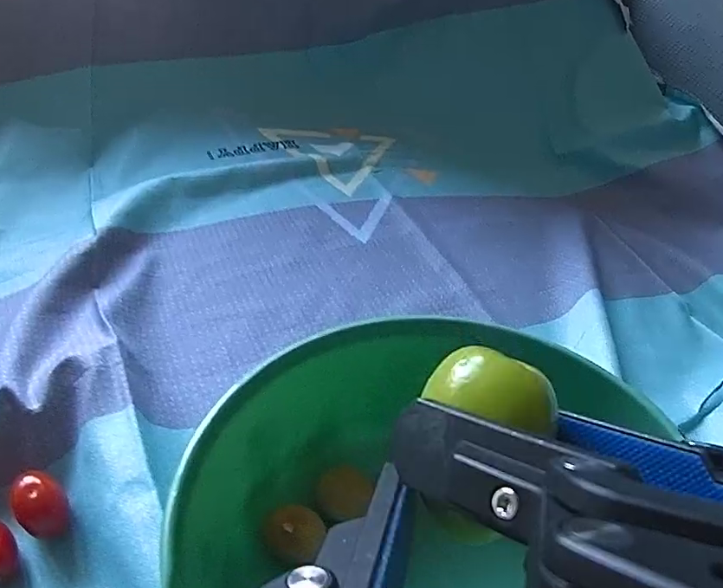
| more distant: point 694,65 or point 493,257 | point 694,65 |
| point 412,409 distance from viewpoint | 10.5 cm |
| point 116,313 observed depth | 28.6 cm |
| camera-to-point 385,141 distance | 52.5 cm |
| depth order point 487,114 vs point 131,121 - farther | point 487,114 |
